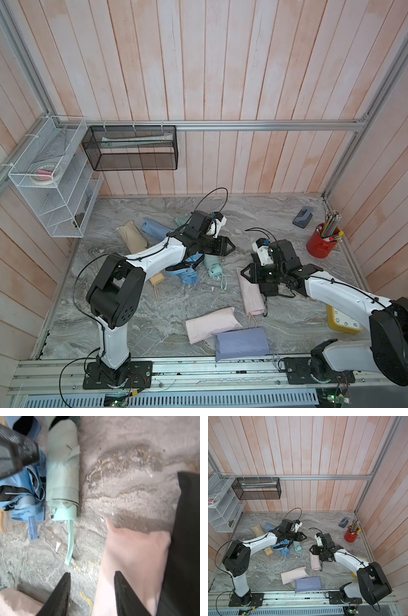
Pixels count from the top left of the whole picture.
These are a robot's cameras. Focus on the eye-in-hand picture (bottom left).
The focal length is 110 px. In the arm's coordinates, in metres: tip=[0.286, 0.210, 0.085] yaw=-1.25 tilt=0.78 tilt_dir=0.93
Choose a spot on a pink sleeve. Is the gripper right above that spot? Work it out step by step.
Pink sleeve: at (133, 554)
Spot straight below the gripper: (121, 560)
Offset right in the picture ≈ 0.025 m
Offset up in the picture ≈ 0.016 m
Picture right, in the arm's axes = (cos(yaw), sin(yaw)) = (cos(-1.25), sin(-1.25)) = (0.315, -0.949)
Picture up, in the arm's axes = (-sin(yaw), cos(yaw)) = (0.949, 0.315)
Move = offset right × picture right + offset up × picture up = 0.025 × (0.315, -0.949) + 0.016 × (0.949, 0.315) = (0.023, -0.019) m
Target = tip + move = (0.286, 0.210) + (0.023, -0.019) = (0.309, 0.191) m
Distance to move = √(0.023² + (-0.019)²) = 0.030 m
Lined up (within 0.02 m)? 0.030 ≥ 0.02, so no
